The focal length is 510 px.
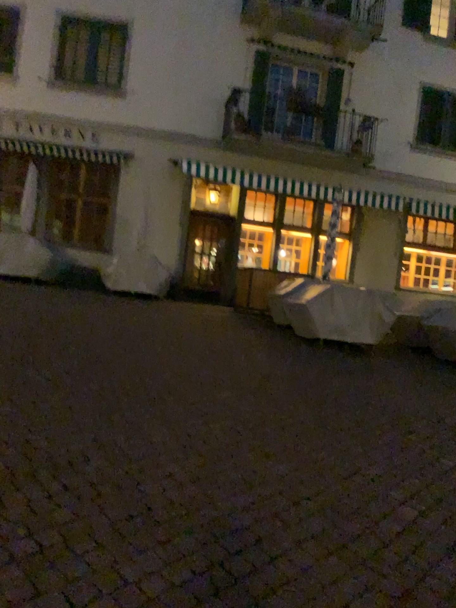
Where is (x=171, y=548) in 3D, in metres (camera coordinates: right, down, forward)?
(-0.22, 1.00, 2.01)

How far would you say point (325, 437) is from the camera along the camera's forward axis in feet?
11.7

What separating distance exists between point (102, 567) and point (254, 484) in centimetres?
104

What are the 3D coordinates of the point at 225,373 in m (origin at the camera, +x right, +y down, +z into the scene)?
(-0.01, 0.71, 4.75)

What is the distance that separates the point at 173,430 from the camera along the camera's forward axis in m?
3.24

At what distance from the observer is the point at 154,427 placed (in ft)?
10.6

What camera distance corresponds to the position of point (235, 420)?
3.62 metres

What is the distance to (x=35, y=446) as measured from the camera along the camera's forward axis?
9.03 feet

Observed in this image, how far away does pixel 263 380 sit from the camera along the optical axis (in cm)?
483

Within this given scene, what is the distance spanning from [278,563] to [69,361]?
2625 mm

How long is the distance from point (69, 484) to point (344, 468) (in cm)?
159

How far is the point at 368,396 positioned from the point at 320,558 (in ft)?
9.45

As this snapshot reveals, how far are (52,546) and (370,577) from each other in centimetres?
125

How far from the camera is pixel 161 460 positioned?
279 centimetres

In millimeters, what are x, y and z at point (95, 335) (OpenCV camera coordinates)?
(-1297, 368, 4961)

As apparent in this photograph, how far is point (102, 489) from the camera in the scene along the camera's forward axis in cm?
241

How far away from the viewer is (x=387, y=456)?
3316 millimetres
